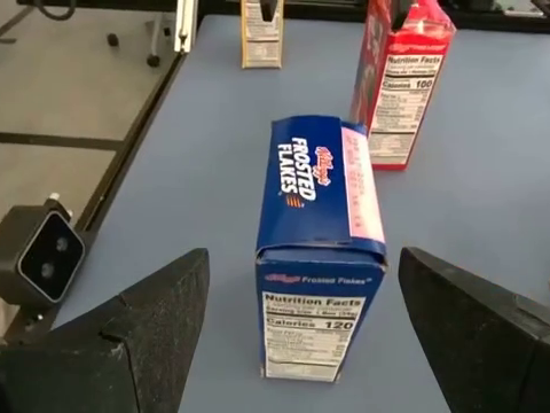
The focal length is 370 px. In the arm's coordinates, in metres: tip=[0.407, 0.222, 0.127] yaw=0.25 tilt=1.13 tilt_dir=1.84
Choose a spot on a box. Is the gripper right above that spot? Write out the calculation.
Box: at (320, 251)
Where the gripper would land: (304, 406)
Error right in the image ≈ 0.004 m
Error up in the image ≈ 0.010 m
Image right, in the arm's axes = (cos(yaw), sin(yaw)) = (cos(0.25), sin(0.25)) = (0.969, 0.247)
Image up, in the arm's axes = (-sin(yaw), cos(yaw)) = (-0.247, 0.969)
Move = error right × image right + error up × image up = 0.004 × (0.969, 0.247) + 0.010 × (-0.247, 0.969) = (0.001, 0.011) m
Target = tip + move = (0.407, 0.222) + (0.001, 0.011) = (0.408, 0.233) m
Distance to move = √(0.001² + 0.011²) = 0.011 m
Lined up (within 0.02 m)? 0.011 < 0.02, so yes
